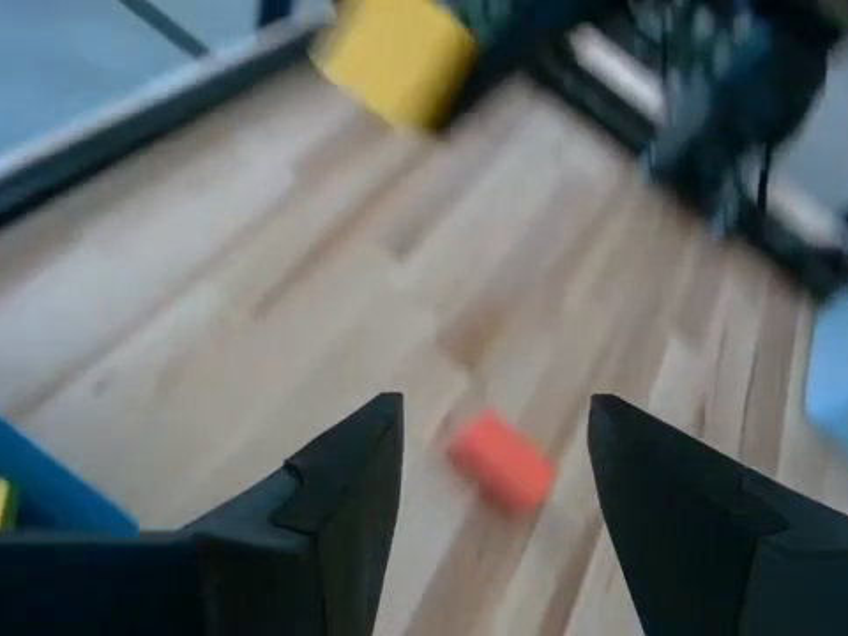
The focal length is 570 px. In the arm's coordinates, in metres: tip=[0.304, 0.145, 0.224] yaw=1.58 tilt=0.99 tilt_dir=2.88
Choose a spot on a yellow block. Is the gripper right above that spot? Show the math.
Yellow block: at (393, 53)
Going straight down, the gripper lands at: (300, 601)
Error right in the picture ~ -0.030 m, after correcting for the viewing angle (in raw pixels, the point is right of the landing spot)
Error up in the picture ~ 0.093 m
Picture right, in the arm's axes = (cos(yaw), sin(yaw)) = (cos(1.58), sin(1.58)) = (-0.009, 1.000)
Picture up, in the arm's axes = (-sin(yaw), cos(yaw)) = (-1.000, -0.009)
Move = error right * picture right + error up * picture up = -0.030 * (-0.009, 1.000) + 0.093 * (-1.000, -0.009) = (-0.093, -0.031) m
Goal = tip + move = (0.304, 0.145) + (-0.093, -0.031) = (0.211, 0.114) m
Distance to move = sqrt((-0.093)**2 + (-0.031)**2) = 0.098 m
Lined up (within 0.02 m)? 0.098 >= 0.02, so no
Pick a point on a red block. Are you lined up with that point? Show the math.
Red block: at (495, 456)
Going straight down, the gripper lands at: (300, 601)
Error right in the picture ~ 0.103 m
Error up in the picture ~ 0.084 m
Picture right, in the arm's axes = (cos(yaw), sin(yaw)) = (cos(1.58), sin(1.58)) = (-0.009, 1.000)
Picture up, in the arm's axes = (-sin(yaw), cos(yaw)) = (-1.000, -0.009)
Move = error right * picture right + error up * picture up = 0.103 * (-0.009, 1.000) + 0.084 * (-1.000, -0.009) = (-0.085, 0.102) m
Goal = tip + move = (0.304, 0.145) + (-0.085, 0.102) = (0.219, 0.247) m
Distance to move = sqrt((-0.085)**2 + 0.102**2) = 0.133 m
Lined up (within 0.02 m)? 0.133 >= 0.02, so no
